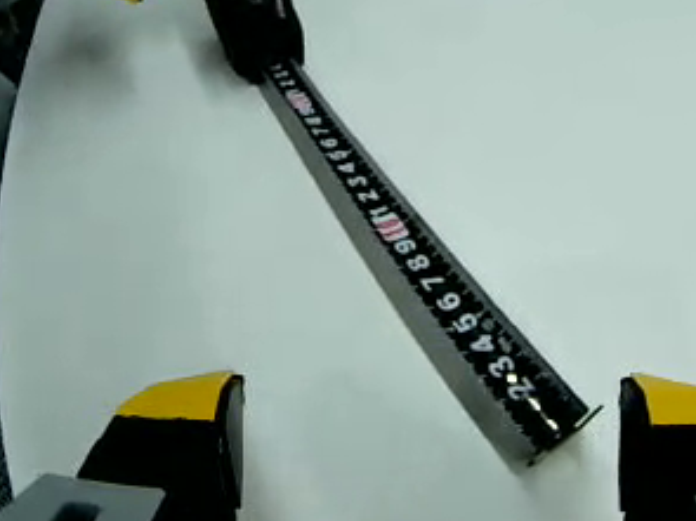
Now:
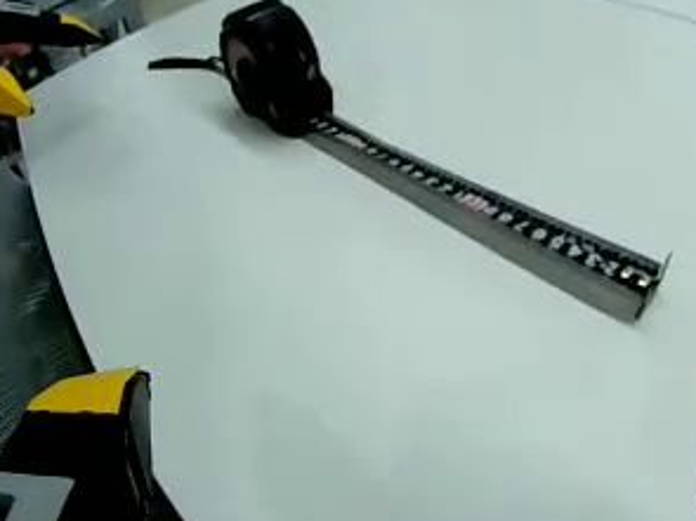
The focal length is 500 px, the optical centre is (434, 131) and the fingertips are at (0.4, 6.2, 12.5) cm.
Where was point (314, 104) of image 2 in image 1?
[280, 49]
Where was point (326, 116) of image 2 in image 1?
[290, 64]
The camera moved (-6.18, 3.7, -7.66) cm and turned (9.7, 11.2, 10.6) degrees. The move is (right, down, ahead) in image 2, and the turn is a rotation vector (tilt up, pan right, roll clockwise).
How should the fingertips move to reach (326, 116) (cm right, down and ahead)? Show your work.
Match in image 1: (290, 64)
Lens distortion: small
Without the rotation = (290, 64) rotated by (-9.7, -11.2, -10.6) degrees = (175, 186)
Disparity in x = 175 - 326 = -151 px
Pixels from centre = 175 - 434 = -259 px
Depth = (focal length × move right - pixels from centre × move ahead) / disparity = (500 × (-6.18) - (-259) × (-7.66)) / (-151) = (-3090 - 1983.94) / (-151) = -5073.94 / (-151) = 33.6 cm
Right of the camera = (x - centre x) × depth / focal length = (326 - 434) × 33.6 / 500 = -7.3 cm
Down from the camera = (y - centre y) × depth / focal length = (116 - 131) × 33.6 / 500 = -1.0 cm
From the fingertips = (right, down, depth) - fingertips = (-7.3, -1.0, 33.6) - (0.4, 6.2, 12.5) = (-7.7, -7.2, 21.1) cm
If I closed now, would that point be between the fingertips? no
